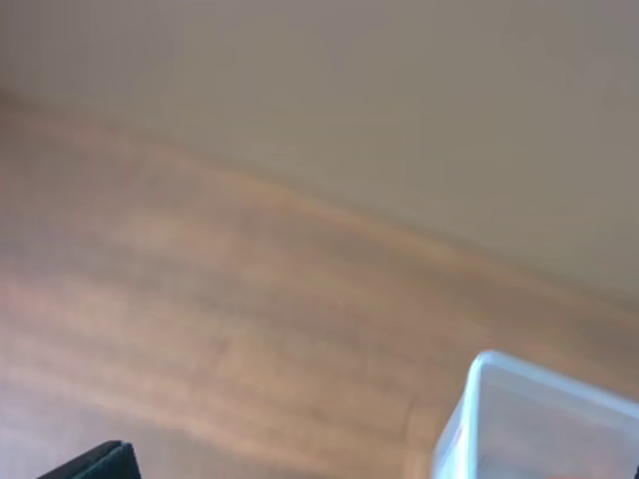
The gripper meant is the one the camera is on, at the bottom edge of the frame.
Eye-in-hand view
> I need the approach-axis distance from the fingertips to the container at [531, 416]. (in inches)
About 9.6in
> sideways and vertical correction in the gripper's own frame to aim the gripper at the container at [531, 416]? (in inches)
4.2in to the right, 7.7in down
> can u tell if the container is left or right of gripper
Right
